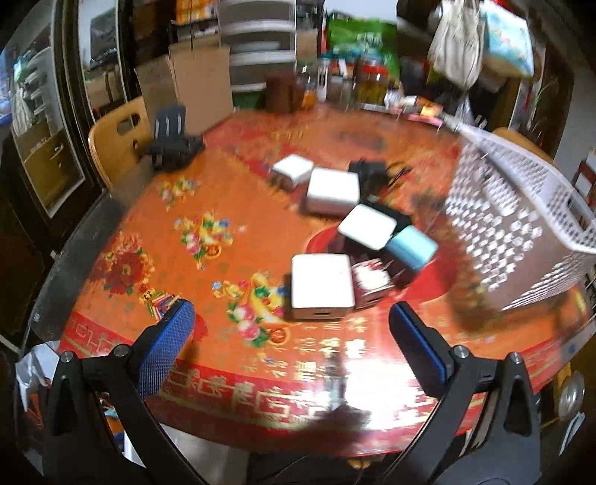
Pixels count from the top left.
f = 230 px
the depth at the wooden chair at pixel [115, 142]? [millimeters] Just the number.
443
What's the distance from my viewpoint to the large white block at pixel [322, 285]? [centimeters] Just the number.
17.7
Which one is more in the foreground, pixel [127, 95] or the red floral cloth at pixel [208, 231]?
red floral cloth at pixel [208, 231]
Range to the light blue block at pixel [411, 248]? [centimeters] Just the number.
19.5
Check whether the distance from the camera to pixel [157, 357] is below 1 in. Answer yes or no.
No
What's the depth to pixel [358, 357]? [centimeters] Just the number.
16.3
